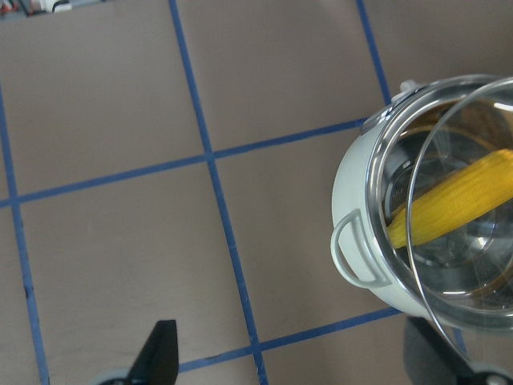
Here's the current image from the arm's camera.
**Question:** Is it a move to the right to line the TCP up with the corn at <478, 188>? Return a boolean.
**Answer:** True

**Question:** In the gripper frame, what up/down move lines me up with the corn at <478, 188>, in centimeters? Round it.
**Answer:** Up 4 cm.

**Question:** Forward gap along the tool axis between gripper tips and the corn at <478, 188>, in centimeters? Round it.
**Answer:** 22 cm.

